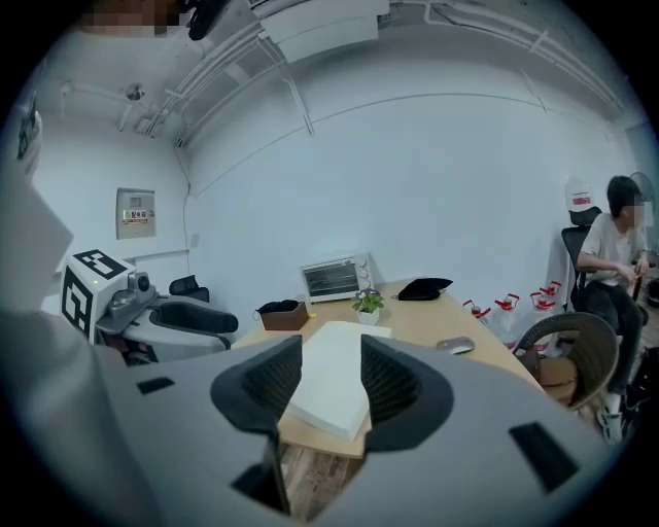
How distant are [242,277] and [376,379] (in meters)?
1.611

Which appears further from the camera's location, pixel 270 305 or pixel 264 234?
pixel 264 234

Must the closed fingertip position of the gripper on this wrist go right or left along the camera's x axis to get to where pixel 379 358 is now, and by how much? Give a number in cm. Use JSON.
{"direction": "right", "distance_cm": 3.7}

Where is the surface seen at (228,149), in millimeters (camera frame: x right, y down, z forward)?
(-1080, -1197, 1283)

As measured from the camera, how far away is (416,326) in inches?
18.96

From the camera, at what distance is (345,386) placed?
26.3 centimetres

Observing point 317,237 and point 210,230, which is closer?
point 317,237

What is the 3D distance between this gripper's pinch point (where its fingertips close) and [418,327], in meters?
0.521

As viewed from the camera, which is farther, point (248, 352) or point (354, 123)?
point (354, 123)

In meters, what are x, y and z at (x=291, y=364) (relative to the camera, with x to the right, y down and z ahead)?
(-0.024, 0.068, 0.089)

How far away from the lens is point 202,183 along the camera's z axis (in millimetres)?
1456

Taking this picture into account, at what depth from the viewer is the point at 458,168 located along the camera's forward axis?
31.18 inches

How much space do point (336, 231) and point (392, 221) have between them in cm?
40.0

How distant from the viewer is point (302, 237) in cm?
118.1

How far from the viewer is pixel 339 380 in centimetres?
28.2

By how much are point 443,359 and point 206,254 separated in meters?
2.120

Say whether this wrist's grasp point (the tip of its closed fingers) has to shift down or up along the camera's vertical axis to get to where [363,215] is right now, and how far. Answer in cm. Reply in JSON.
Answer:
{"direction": "up", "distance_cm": 36.6}

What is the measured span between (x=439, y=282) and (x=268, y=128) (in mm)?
1821

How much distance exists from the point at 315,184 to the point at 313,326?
3.172 feet

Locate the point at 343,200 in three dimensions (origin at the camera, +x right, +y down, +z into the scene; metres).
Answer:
(0.106, -0.431, 1.054)

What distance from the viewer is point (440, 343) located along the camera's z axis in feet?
1.112

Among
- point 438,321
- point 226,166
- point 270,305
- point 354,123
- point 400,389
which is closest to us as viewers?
point 400,389

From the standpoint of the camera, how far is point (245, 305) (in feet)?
4.848

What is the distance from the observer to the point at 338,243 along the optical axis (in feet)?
3.651

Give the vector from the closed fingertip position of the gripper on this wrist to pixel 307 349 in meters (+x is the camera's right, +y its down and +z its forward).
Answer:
(-0.055, 0.207, 0.308)

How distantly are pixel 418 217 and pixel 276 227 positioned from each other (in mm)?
1077

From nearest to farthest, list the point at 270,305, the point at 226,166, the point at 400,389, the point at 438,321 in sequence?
1. the point at 400,389
2. the point at 438,321
3. the point at 270,305
4. the point at 226,166
